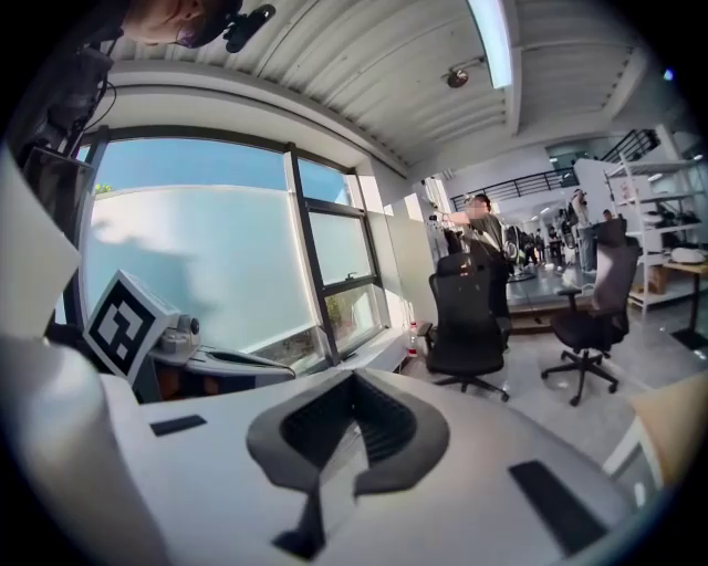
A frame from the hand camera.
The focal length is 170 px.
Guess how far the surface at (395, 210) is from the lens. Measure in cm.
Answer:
168.9
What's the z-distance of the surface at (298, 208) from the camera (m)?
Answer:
1.272
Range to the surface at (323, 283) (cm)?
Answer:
138.7
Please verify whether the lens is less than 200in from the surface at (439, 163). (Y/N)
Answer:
Y
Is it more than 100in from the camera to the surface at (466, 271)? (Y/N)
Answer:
N
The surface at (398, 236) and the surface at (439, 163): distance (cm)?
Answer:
162.2
